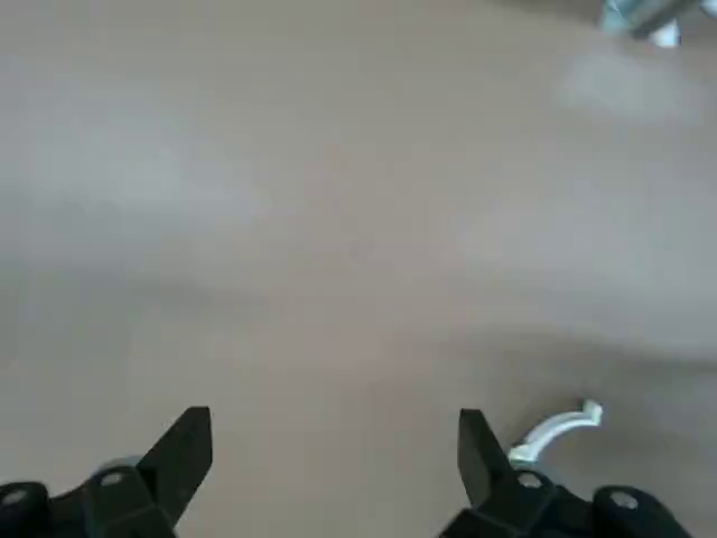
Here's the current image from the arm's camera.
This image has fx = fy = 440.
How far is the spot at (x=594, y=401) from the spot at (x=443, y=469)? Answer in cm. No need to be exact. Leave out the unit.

19

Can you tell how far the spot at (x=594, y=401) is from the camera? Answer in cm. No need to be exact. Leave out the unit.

50

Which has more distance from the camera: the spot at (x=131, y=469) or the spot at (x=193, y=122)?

spot at (x=193, y=122)

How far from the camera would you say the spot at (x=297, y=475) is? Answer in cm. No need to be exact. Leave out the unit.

49

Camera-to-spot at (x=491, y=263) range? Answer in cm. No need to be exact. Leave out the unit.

47

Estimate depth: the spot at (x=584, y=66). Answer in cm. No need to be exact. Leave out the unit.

46

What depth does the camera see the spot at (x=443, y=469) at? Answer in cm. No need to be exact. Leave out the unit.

49

